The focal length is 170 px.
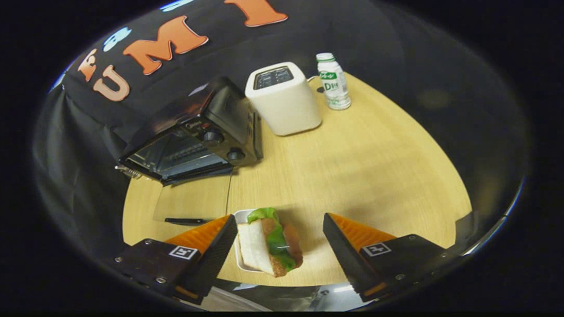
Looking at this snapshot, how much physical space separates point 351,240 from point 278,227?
0.091 m

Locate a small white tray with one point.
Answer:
[239,249]

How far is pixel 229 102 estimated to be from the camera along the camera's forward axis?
0.325 metres

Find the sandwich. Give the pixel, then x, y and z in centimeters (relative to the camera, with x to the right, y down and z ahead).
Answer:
[270,241], at (-1.1, 9.4, 15.0)

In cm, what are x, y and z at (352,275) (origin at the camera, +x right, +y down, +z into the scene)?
(4.2, 8.0, 7.1)

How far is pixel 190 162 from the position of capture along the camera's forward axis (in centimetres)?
43.1

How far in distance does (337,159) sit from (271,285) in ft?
0.978

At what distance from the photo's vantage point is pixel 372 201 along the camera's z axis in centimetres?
24.8

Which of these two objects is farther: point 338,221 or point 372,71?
point 372,71

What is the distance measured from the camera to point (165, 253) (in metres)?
0.063

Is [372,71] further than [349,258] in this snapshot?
Yes

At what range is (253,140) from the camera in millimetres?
364

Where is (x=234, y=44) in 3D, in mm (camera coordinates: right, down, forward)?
(-163, -454, 446)

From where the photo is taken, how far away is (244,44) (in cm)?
45.2

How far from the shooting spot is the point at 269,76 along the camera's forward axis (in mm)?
326

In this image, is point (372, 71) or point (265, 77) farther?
point (372, 71)

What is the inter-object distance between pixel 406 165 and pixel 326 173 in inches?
6.33

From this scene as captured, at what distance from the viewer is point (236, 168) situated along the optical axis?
15.31 inches

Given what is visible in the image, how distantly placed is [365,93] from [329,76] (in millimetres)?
169
